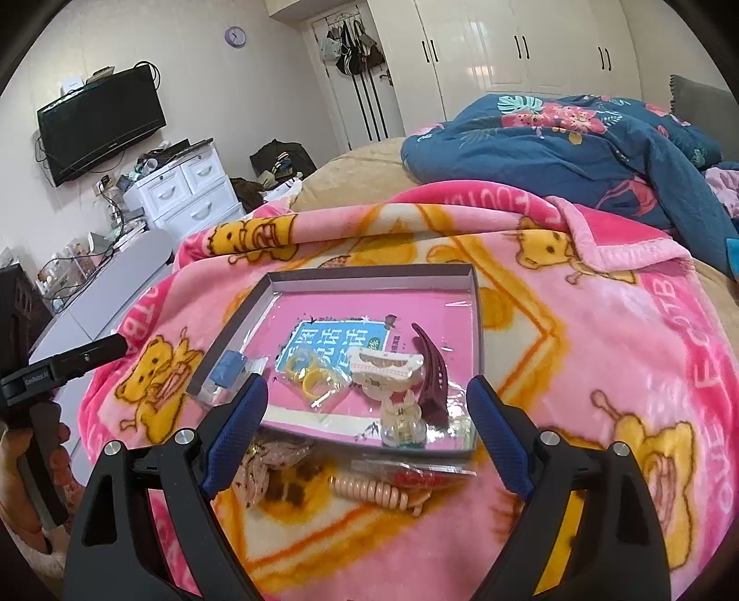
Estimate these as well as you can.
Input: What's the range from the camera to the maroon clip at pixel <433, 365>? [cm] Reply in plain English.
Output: In camera coordinates, the maroon clip at pixel <433, 365> has a depth of 23.8 centimetres.
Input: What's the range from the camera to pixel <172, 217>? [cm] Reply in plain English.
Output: In camera coordinates, pixel <172, 217> has a depth of 112.9 centimetres.
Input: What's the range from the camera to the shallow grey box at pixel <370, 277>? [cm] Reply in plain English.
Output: In camera coordinates, the shallow grey box at pixel <370, 277> has a depth of 37.9 centimetres.
